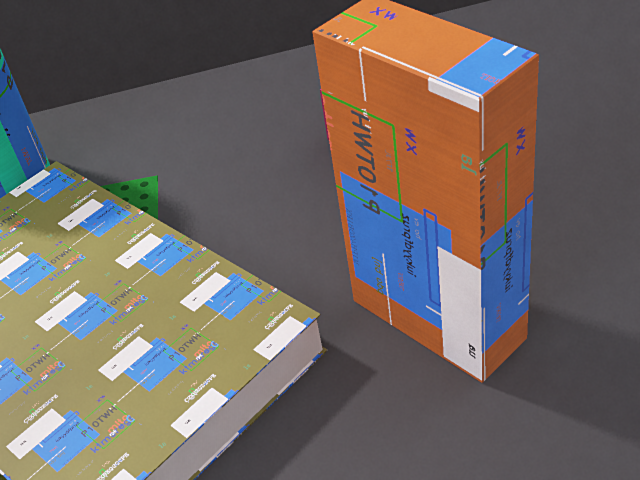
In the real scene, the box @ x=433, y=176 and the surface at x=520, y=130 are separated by 4.0cm, point to point.
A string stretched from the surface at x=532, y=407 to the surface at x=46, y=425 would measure 23.0cm.
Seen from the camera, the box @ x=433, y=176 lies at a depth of 37.4cm.
